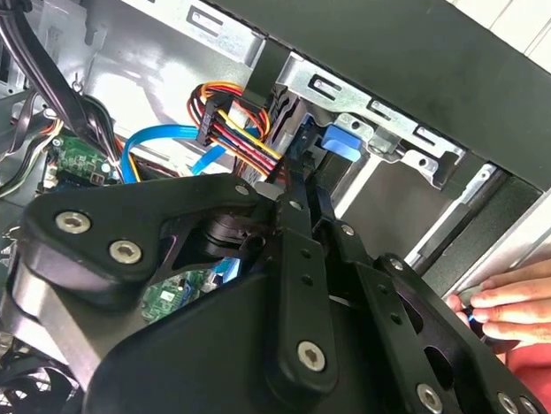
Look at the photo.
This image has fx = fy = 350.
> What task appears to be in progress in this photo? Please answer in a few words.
Working inside a computer case
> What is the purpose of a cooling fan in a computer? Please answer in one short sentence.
It moves air through the computer to carry heat away from its components.
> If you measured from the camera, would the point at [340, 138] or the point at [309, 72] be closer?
the point at [309, 72]
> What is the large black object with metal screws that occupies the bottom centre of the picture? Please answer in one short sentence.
It is the gripper to which the camera belongs.
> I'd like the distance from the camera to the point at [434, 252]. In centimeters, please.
16 centimetres
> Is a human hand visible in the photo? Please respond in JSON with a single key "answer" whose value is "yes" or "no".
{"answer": "yes"}
